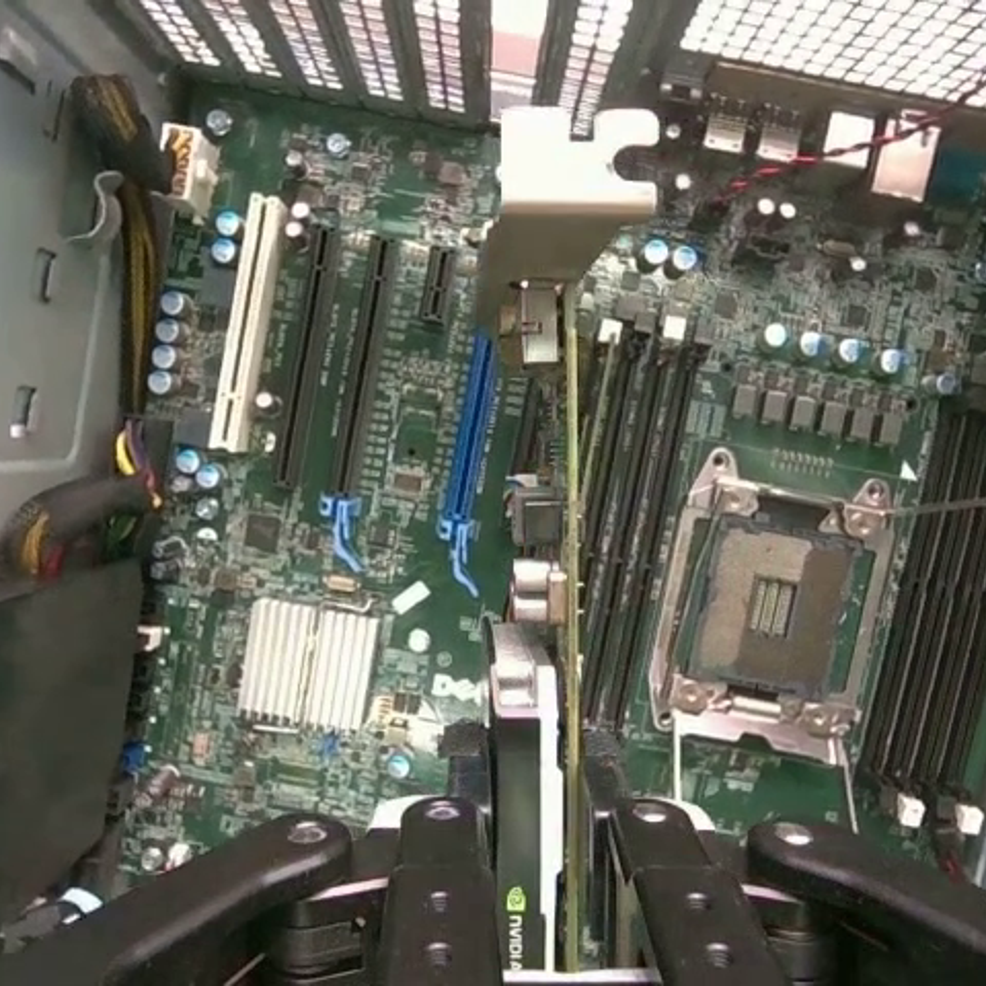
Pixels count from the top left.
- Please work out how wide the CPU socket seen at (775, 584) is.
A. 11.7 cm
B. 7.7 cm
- B. 7.7 cm
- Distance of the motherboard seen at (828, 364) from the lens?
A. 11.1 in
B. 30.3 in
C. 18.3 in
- A. 11.1 in
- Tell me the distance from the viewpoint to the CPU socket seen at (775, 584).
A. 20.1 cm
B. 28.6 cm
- B. 28.6 cm
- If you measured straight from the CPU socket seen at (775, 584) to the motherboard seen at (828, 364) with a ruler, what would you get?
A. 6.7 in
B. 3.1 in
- B. 3.1 in
